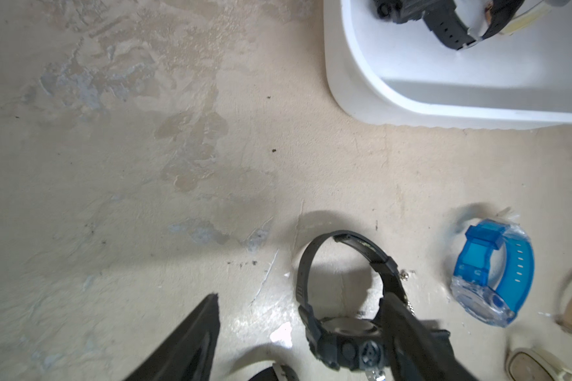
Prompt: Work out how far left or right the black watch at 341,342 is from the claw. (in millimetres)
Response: Right 23mm.

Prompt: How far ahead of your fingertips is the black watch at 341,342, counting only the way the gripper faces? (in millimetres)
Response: 11mm.

